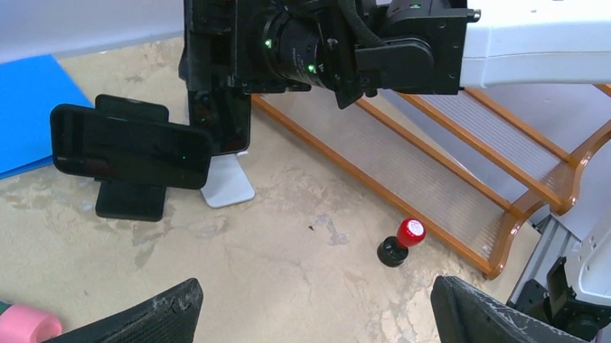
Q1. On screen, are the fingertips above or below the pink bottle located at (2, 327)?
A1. above

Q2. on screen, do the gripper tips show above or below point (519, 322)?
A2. above

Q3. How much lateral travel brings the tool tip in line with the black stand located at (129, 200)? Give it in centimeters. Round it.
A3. 24 left

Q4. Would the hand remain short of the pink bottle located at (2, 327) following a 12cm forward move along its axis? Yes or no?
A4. no

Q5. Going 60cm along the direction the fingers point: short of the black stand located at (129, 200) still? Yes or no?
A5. no

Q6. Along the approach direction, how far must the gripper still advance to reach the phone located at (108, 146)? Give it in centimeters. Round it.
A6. 24

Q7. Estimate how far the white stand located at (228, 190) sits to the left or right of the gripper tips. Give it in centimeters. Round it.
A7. 15 left

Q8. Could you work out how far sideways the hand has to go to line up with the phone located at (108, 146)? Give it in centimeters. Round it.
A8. 23 left

